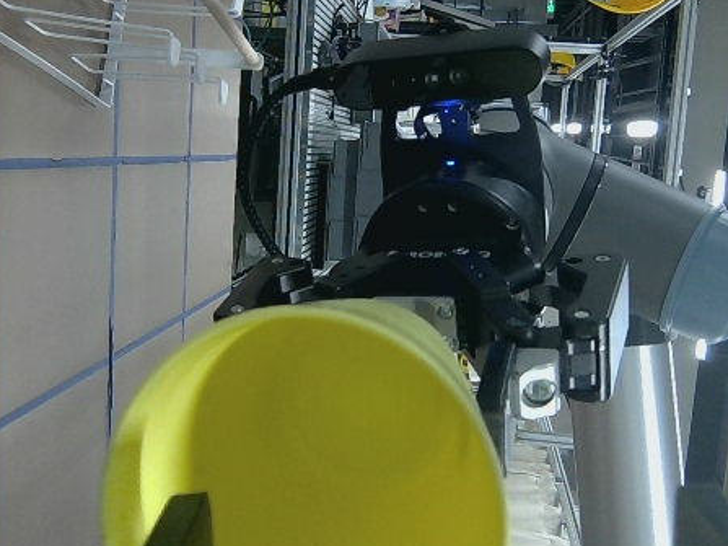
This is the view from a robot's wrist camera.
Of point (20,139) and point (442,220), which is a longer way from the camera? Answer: Point (20,139)
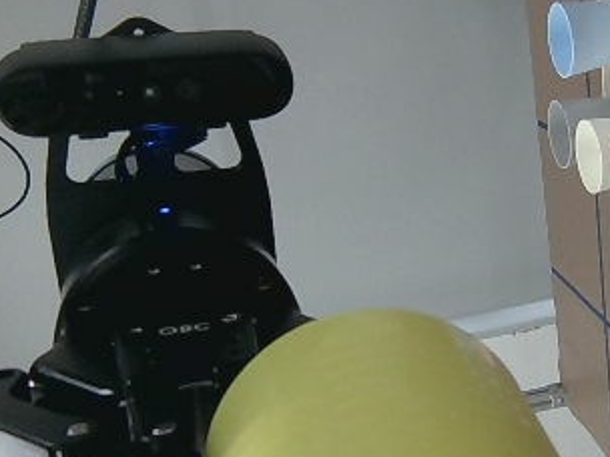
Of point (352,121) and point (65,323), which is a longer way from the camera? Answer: Point (352,121)
